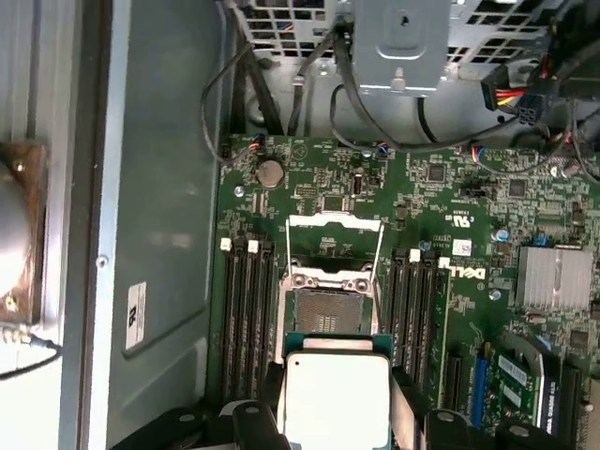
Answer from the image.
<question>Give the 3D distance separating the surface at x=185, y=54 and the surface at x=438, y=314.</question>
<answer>It comes to 23.5cm.</answer>
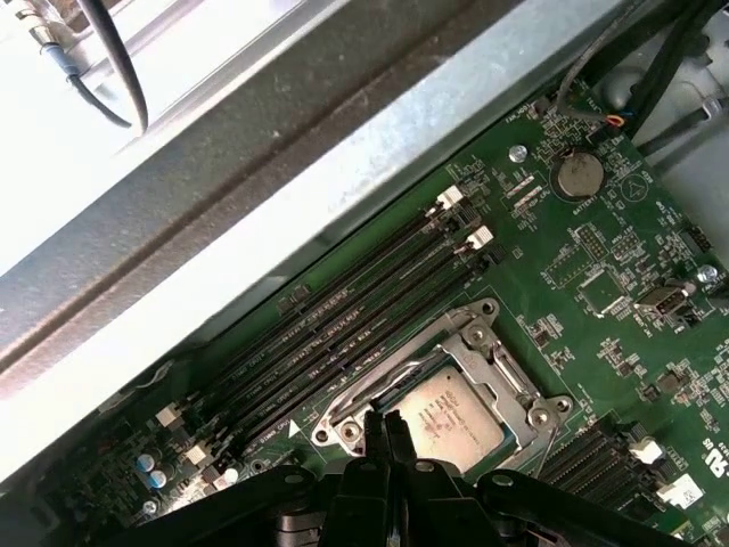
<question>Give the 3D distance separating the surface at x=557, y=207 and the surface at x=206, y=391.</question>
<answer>It comes to 18.0cm.</answer>
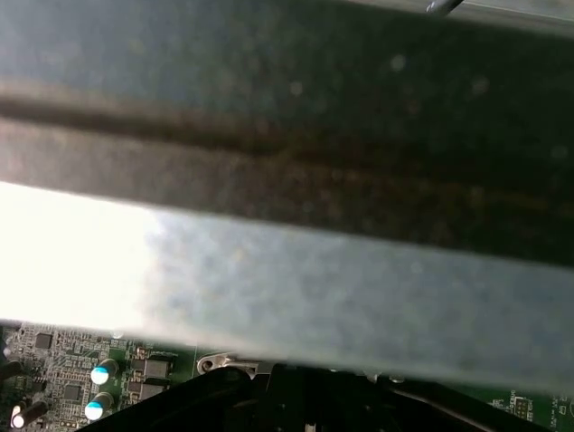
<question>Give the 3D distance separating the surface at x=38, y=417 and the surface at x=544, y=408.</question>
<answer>It comes to 23.7cm.</answer>
